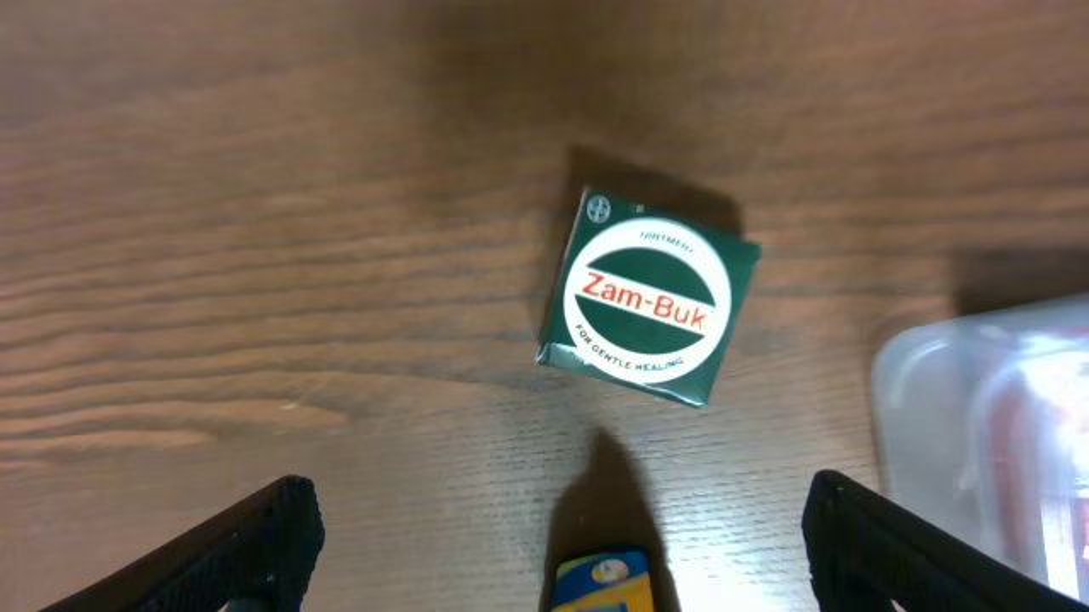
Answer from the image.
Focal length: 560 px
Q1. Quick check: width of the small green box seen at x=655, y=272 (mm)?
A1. ~61 mm.

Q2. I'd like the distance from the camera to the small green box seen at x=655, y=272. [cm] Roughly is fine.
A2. ~19 cm.

